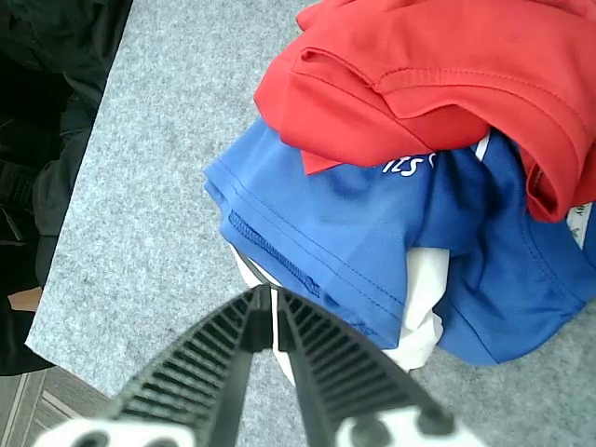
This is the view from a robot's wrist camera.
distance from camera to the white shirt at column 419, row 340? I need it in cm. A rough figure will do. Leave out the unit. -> 22
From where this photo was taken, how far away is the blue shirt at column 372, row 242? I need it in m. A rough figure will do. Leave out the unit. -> 0.20
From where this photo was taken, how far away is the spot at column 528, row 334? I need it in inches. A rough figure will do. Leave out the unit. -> 9
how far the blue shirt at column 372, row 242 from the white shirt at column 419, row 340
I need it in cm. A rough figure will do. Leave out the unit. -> 6
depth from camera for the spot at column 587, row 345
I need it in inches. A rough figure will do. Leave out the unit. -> 9
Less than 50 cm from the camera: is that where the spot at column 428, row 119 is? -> yep
